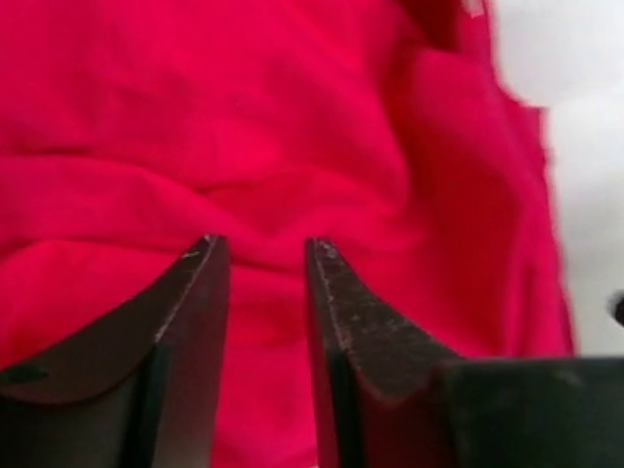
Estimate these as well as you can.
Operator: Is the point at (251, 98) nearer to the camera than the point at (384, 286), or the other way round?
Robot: the point at (251, 98)
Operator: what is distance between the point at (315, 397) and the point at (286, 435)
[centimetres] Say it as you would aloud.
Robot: ten centimetres
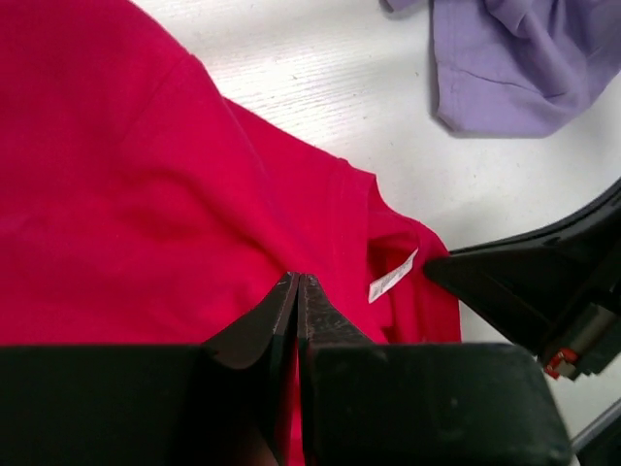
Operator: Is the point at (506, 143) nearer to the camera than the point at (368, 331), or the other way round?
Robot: the point at (368, 331)
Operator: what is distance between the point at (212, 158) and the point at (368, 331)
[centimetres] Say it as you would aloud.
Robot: fourteen centimetres
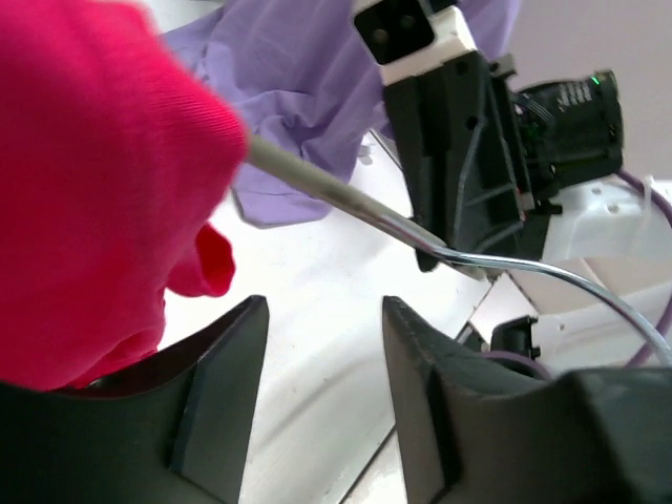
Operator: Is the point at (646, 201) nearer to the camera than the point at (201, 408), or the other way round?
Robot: the point at (201, 408)
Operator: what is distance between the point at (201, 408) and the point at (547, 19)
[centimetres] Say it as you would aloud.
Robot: seventy-three centimetres
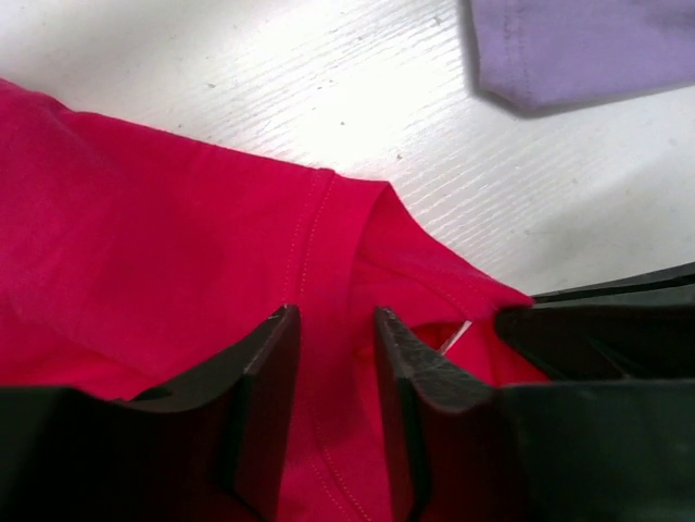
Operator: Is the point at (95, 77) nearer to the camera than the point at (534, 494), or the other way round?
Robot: the point at (534, 494)
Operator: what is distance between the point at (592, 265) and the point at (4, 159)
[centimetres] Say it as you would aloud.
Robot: twenty-four centimetres
